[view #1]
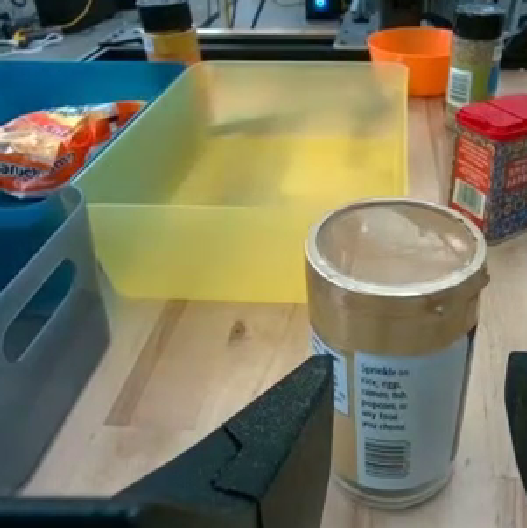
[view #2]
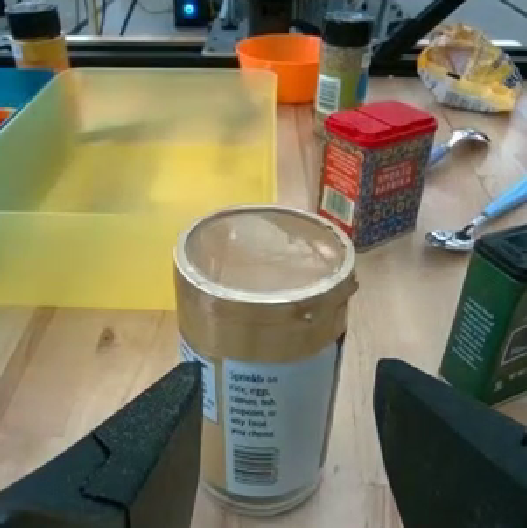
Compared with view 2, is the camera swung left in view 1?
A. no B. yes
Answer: B
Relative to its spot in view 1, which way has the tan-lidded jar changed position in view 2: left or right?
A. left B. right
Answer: A
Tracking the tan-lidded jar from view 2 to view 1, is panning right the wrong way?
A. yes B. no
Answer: B
